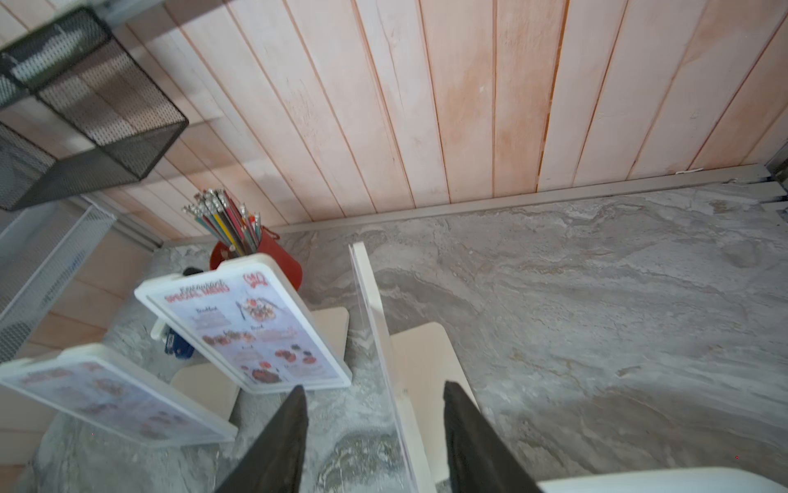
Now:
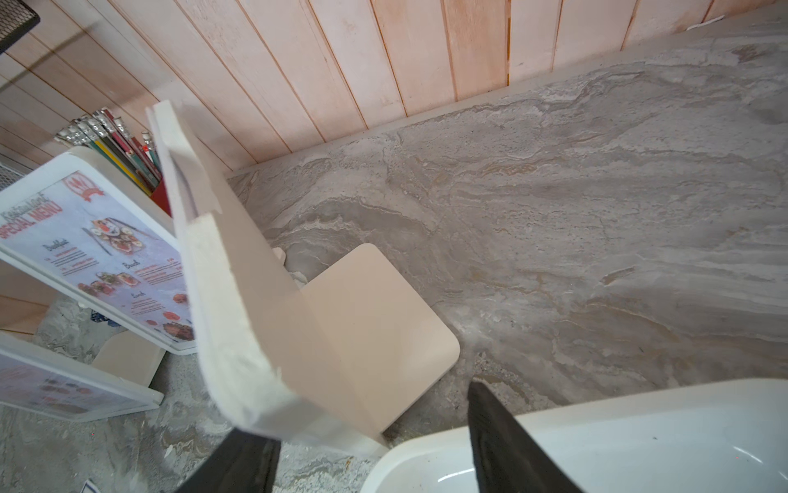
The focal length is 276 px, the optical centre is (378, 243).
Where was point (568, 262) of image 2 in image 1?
[591, 354]
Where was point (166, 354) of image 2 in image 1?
[240, 391]
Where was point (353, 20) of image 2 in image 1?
[423, 139]
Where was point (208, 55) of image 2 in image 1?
[300, 146]
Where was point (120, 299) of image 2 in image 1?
[230, 349]
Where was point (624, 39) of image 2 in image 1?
[629, 175]
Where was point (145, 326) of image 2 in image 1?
[237, 370]
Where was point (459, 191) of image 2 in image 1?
[500, 280]
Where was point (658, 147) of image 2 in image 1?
[656, 271]
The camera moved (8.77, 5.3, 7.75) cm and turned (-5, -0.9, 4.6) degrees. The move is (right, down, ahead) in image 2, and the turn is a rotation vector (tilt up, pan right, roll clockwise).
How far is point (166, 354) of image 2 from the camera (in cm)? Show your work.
In image 1: (240, 391)
Lens distortion: small, but non-square pixels can throw off triangulation
Depth ~ 37.3 cm
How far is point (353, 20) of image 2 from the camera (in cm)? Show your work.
In image 1: (423, 139)
Lens distortion: small, but non-square pixels can throw off triangulation
Depth ~ 31.3 cm
